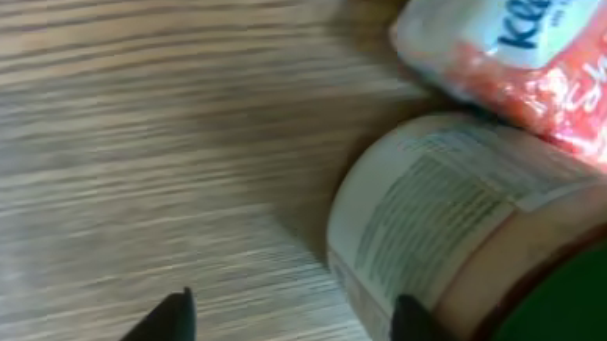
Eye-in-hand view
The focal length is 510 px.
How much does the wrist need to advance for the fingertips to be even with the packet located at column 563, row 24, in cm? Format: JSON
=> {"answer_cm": 3.0}
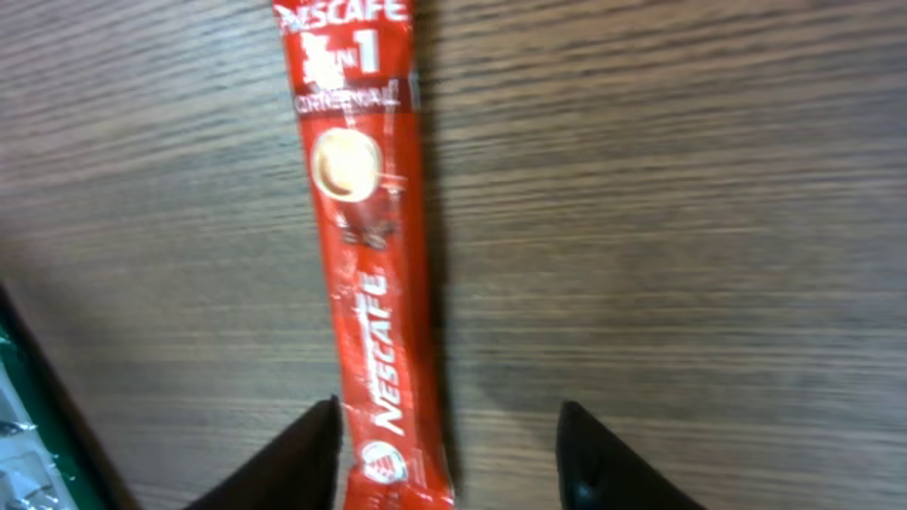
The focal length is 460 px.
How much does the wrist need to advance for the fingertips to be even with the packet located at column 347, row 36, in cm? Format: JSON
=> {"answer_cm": 3.0}
